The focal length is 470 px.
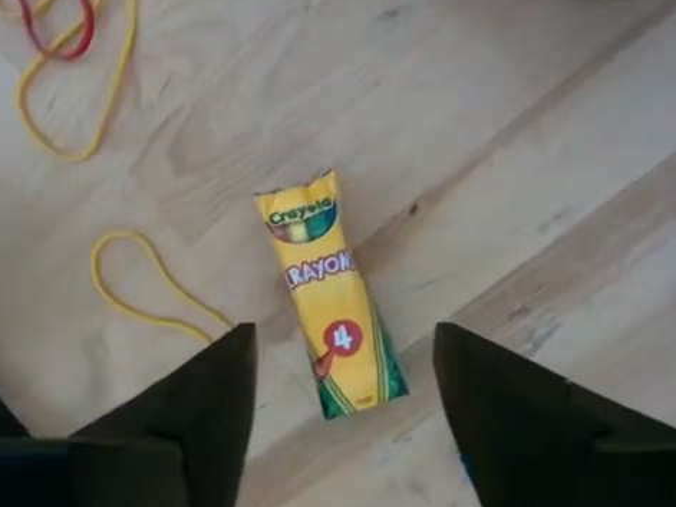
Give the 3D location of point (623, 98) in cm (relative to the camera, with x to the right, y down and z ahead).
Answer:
(10.6, -5.8, 18.1)

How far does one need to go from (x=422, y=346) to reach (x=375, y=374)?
27 mm

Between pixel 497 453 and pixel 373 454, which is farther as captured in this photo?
pixel 373 454

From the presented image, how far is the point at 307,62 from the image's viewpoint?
18.9cm

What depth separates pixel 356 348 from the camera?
0.185 meters

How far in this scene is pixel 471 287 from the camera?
0.646 ft

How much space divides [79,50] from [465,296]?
0.199 m

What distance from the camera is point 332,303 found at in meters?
0.180

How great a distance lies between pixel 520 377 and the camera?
79 millimetres

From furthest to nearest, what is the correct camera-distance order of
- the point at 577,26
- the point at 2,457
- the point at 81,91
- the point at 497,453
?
the point at 81,91 → the point at 577,26 → the point at 497,453 → the point at 2,457

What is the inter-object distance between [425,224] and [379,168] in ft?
0.098

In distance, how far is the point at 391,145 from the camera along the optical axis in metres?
0.191

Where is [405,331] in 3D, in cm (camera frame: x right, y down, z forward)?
(2.8, 3.3, 20.3)

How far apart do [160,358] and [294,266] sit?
0.297 ft

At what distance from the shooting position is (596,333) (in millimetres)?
195

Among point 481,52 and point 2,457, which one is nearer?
point 2,457

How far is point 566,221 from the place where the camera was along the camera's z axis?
0.190 meters

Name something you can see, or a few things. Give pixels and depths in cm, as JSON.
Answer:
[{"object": "table", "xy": [513, 124], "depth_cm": 18.6}, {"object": "crayon box", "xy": [327, 295], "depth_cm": 17.9}]
